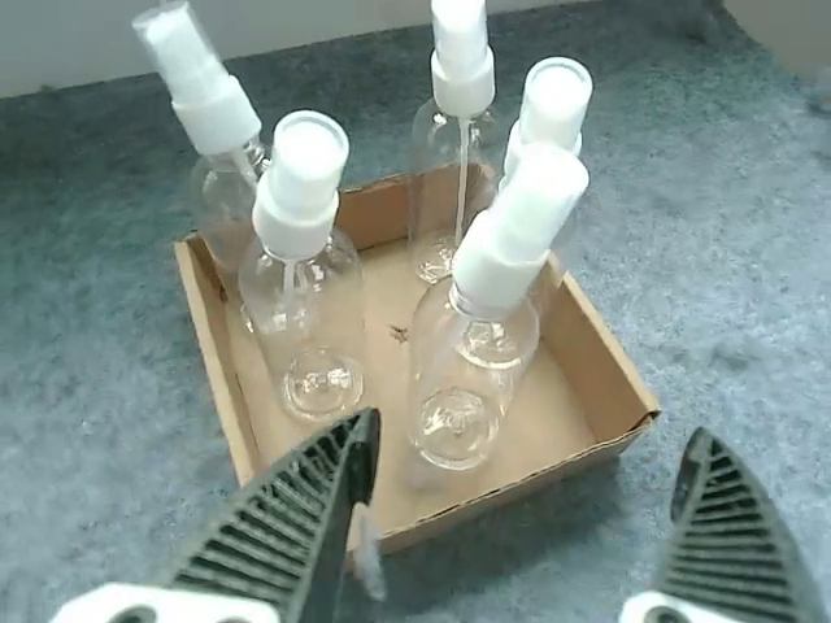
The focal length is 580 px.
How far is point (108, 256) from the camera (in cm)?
30.1
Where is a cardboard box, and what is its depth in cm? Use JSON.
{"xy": [584, 403], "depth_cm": 26.3}
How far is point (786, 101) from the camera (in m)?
0.407
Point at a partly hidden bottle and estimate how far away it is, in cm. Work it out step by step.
Position in the image: (474, 330)
Edges: (432, 286), (538, 321)
Size in pixels = sqrt((538 - 432)^2 + (321 - 286)^2) = 112 px
Real size ≈ 3.6 cm
Distance = focal length * real size / size in pixels = 580 * 3.6 / 112 = 18.6 cm
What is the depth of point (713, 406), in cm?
27.2
